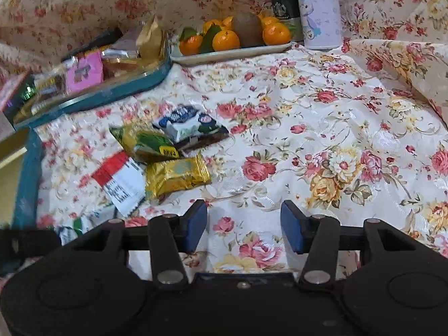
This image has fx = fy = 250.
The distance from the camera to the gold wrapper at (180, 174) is 7.2in.
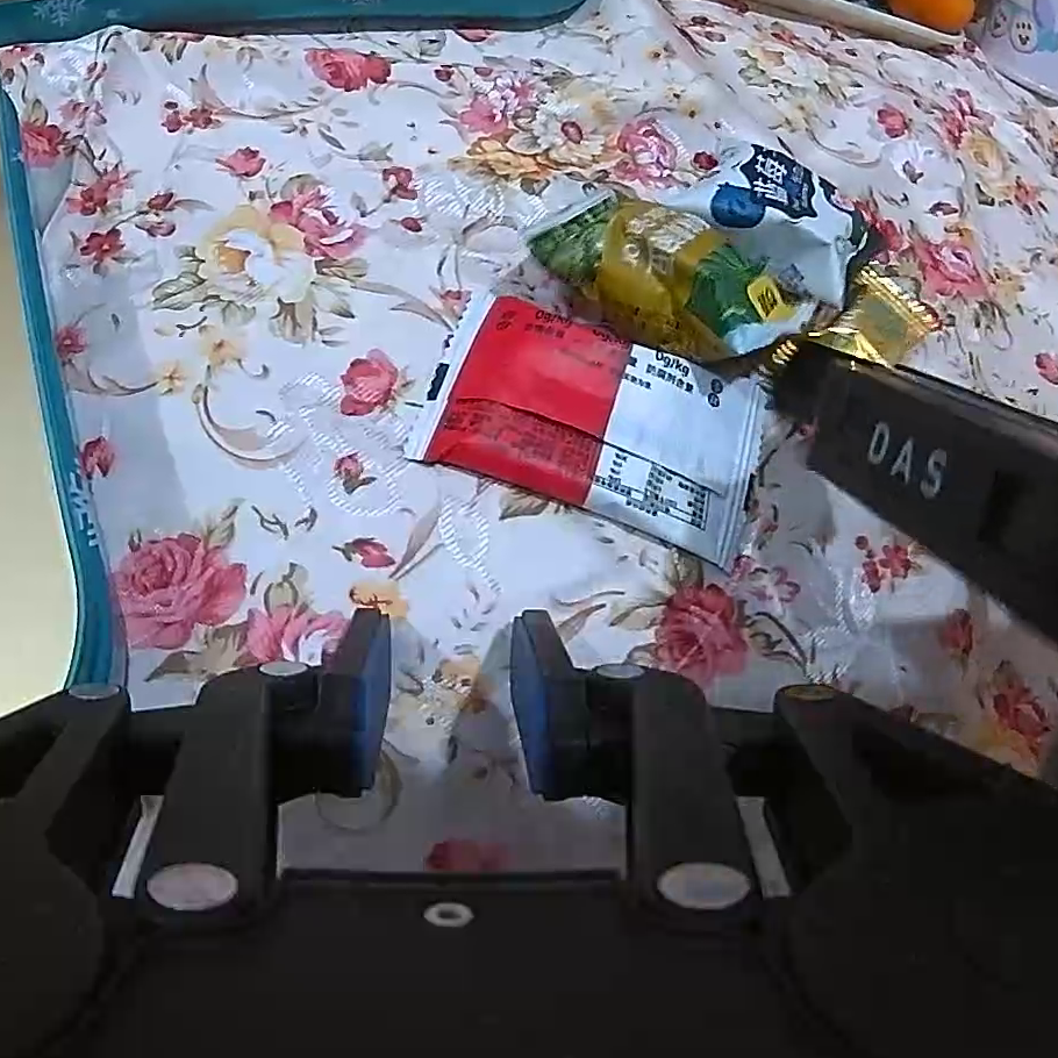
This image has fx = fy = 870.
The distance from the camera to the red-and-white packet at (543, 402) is 7.2in.
